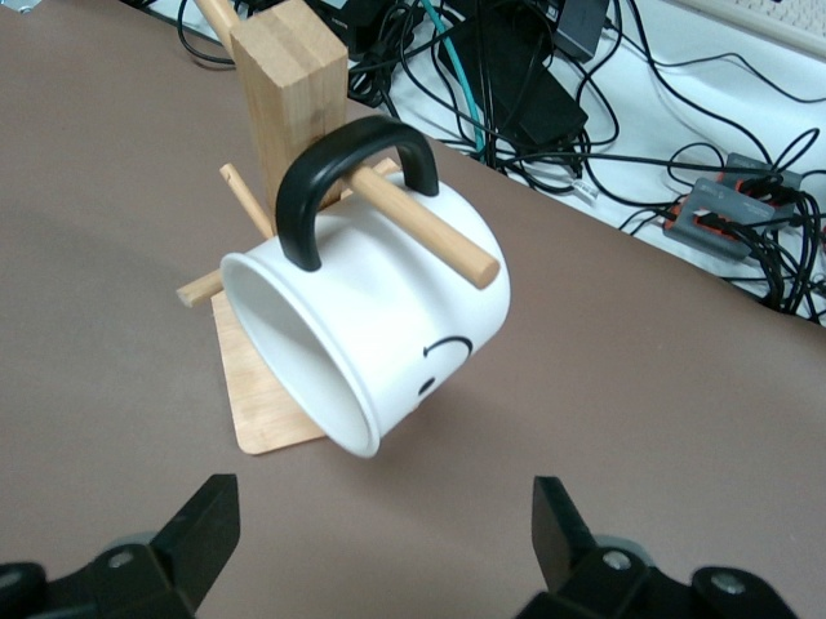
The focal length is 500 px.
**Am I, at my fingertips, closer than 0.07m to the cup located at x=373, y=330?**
Yes

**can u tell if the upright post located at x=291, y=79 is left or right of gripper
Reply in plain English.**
Aligning the TCP with the upright post located at x=291, y=79 requires a shift to the left.

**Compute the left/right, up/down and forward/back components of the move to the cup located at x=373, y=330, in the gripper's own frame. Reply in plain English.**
The hand-frame displacement from the fingertips to the cup located at x=373, y=330 is 0.004m left, 0.057m up and 0.008m forward.

